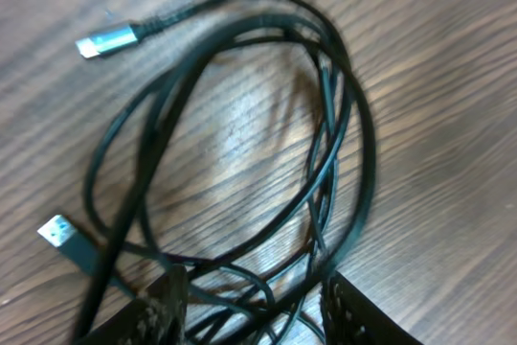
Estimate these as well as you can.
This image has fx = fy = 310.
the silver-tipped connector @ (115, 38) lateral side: Left.
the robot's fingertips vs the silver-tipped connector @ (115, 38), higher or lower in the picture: Lower.
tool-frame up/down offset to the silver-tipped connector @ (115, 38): Up: 6.4 cm.
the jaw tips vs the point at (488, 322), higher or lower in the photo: Higher.
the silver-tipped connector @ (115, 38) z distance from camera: 16.0 cm.
